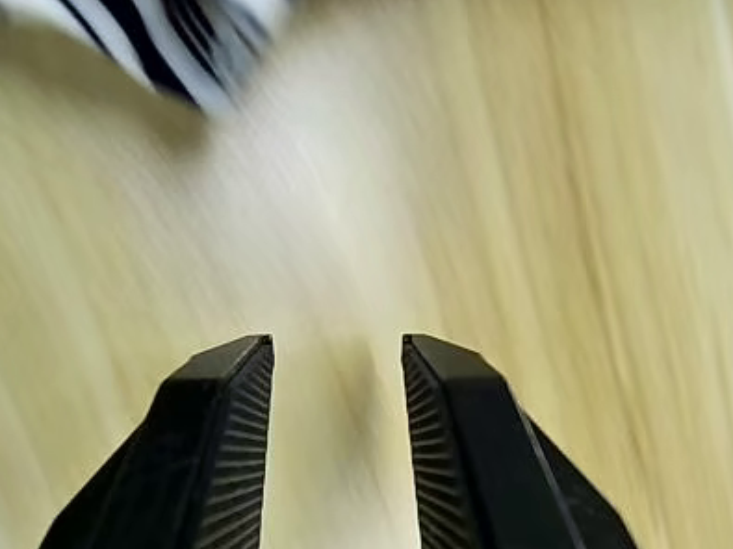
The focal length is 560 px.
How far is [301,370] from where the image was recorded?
0.101 meters

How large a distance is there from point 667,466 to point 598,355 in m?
0.032

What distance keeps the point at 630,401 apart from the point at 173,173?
105mm

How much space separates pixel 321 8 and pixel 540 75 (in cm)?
4.6

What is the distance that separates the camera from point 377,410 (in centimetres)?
10.6

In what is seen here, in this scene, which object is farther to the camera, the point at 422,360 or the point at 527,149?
the point at 527,149

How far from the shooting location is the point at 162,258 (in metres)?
0.094

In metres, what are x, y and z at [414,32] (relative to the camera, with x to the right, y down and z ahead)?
(0.009, -0.044, 0.106)

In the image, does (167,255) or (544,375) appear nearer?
(167,255)

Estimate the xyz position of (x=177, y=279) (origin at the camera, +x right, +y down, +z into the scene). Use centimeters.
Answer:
(-3.2, 0.1, 9.5)

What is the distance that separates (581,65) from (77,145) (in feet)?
0.319

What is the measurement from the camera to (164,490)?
0.058m

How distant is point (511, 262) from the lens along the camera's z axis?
115mm

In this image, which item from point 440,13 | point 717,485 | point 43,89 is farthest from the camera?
point 717,485

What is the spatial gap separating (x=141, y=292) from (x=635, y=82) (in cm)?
10.8

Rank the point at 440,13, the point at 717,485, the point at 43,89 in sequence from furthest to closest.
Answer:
1. the point at 717,485
2. the point at 440,13
3. the point at 43,89

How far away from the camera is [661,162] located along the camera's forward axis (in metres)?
0.126

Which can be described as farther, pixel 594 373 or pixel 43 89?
pixel 594 373

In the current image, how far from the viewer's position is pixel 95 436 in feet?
0.298

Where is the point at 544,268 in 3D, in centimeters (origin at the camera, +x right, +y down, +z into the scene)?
(3.7, -0.1, 11.8)

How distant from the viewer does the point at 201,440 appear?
0.064 m

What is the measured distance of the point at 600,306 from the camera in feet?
0.399

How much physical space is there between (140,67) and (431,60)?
51 mm
